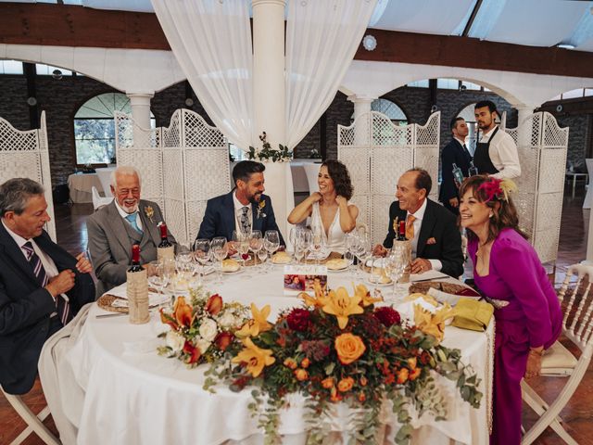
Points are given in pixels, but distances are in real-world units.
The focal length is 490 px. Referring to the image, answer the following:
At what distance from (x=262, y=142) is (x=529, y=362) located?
3244mm

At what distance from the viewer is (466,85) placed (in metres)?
16.9

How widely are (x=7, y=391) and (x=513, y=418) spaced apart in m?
2.22

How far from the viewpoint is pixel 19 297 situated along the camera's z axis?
2.31 meters

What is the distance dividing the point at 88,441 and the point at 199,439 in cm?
41

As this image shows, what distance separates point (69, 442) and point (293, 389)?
124 cm

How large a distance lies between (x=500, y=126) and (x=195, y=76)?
3.54 metres

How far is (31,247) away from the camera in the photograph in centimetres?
248

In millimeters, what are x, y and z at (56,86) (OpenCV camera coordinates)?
(-6511, -3676, 13367)

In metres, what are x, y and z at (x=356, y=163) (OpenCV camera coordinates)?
(0.70, -0.69, 5.75)

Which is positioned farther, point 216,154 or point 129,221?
point 216,154

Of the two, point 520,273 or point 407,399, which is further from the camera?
point 520,273

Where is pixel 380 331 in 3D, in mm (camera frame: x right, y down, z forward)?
(235, 305, 1382)

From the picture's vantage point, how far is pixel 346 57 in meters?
4.86

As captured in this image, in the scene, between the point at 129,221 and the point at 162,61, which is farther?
the point at 162,61

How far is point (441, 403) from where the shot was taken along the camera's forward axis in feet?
4.63

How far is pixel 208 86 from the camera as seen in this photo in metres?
4.73

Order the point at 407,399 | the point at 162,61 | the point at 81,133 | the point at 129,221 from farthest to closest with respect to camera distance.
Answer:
the point at 81,133 > the point at 162,61 > the point at 129,221 > the point at 407,399

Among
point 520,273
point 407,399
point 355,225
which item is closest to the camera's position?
point 407,399

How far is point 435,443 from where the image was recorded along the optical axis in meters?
1.61

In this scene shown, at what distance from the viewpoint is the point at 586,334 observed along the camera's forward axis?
2.17m

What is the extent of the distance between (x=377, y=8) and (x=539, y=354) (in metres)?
6.82

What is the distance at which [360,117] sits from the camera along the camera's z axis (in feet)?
19.7
